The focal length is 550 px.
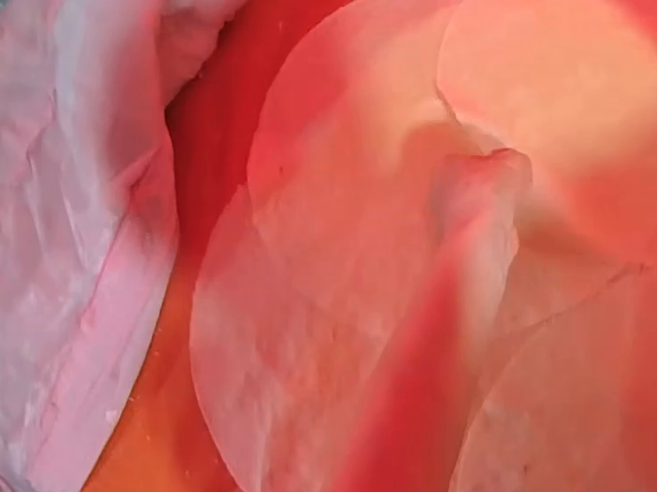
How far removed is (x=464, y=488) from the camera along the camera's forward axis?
0.352m

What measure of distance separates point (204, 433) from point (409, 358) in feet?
0.861

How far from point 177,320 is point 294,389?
139 mm

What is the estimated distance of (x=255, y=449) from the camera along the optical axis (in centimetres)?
42.4

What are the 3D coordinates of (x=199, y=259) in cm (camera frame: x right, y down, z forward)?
(-12.1, 0.9, 49.8)

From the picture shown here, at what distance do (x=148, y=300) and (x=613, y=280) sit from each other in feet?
1.315

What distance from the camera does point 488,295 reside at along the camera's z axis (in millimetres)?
289

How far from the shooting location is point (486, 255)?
28.8 centimetres

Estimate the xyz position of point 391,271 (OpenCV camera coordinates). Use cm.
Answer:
(4.9, 2.0, 42.4)

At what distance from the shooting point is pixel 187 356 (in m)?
0.474

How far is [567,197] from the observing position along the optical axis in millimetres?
388

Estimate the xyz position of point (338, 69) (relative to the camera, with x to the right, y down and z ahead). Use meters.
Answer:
(0.000, -0.169, 0.511)

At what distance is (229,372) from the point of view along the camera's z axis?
1.500 ft

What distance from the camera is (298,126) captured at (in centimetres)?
50.6

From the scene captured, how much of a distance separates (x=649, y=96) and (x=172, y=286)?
45.4 centimetres

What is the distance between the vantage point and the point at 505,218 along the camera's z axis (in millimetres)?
301
